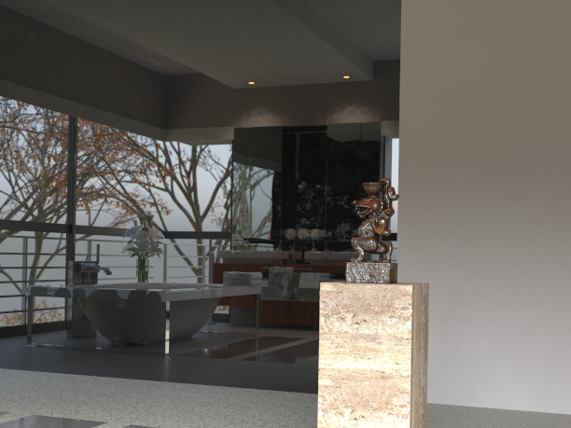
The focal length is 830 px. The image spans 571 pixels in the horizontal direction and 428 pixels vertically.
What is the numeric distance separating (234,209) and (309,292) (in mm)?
684

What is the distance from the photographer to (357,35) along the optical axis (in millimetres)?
4752

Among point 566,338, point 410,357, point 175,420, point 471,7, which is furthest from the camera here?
point 471,7

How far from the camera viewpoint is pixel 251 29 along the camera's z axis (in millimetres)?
4989

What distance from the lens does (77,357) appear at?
5.31 meters

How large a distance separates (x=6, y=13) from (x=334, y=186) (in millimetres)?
2622

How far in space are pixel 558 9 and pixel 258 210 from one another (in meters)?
1.97

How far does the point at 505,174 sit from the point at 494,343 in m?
0.90

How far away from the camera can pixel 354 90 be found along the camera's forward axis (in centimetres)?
474

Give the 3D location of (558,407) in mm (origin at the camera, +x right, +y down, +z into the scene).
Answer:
(1414, 1001, 4246)

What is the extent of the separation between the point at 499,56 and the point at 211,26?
1738 mm

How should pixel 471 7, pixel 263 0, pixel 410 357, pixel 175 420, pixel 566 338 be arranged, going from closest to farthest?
pixel 410 357 < pixel 175 420 < pixel 566 338 < pixel 471 7 < pixel 263 0

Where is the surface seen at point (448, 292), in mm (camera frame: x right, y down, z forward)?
(885, 427, 4484)

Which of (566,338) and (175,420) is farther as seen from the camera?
(566,338)

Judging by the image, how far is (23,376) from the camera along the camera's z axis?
5193 millimetres

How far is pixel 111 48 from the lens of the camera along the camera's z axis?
5335 mm

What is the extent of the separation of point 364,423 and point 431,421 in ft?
4.19

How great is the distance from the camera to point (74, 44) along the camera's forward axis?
5441 mm

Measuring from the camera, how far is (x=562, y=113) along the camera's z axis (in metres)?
4.33

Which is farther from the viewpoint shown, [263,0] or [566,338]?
[263,0]

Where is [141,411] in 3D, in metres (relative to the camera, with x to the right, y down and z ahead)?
(-0.72, 0.99, 4.08)

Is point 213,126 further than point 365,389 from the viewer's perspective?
Yes

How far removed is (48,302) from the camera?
5410mm
